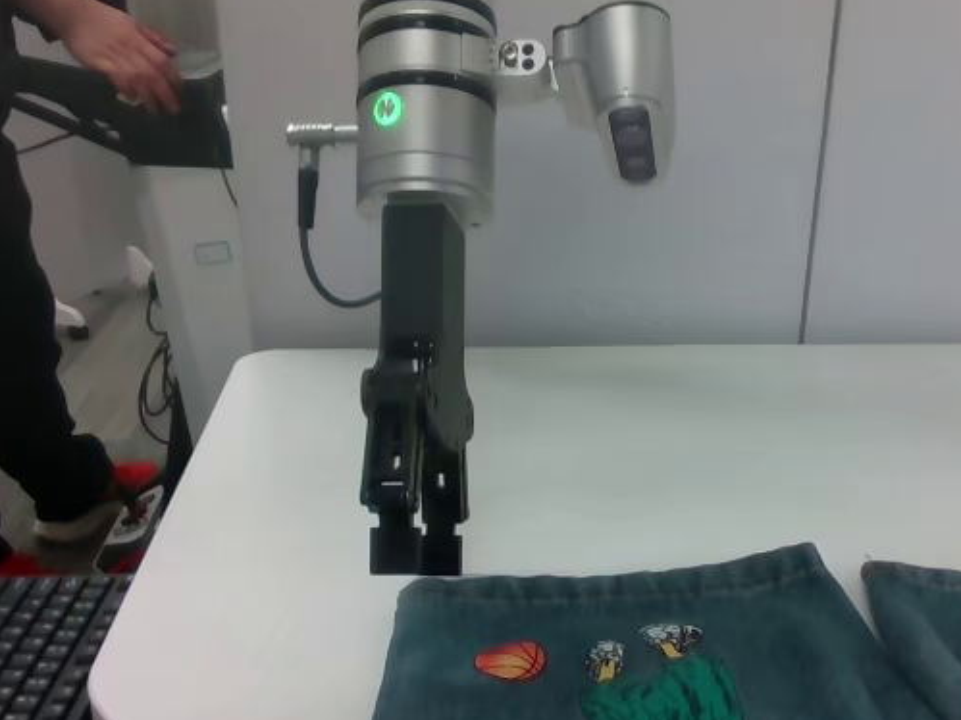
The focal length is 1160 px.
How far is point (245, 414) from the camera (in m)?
0.700
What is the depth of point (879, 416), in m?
0.722
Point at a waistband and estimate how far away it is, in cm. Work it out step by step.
Position in the image: (788, 565)
Edge pixels: (399, 605), (823, 564)
Size in the image = √((823 − 399)² + (605 − 564)²) = 426 px
Real size ≈ 19.3 cm
Depth = focal length × real size / size in the image = 1160 × 19.3 / 426 = 52.6 cm
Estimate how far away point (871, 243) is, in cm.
84.4
